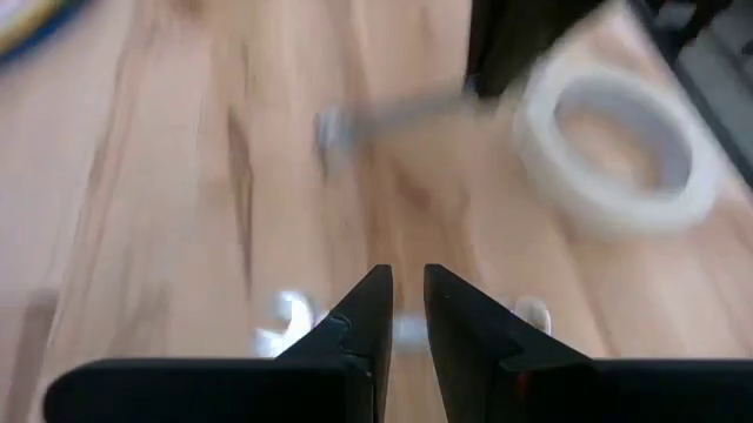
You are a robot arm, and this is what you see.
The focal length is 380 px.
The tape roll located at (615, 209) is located 13 cm from the end effector's fingertips.
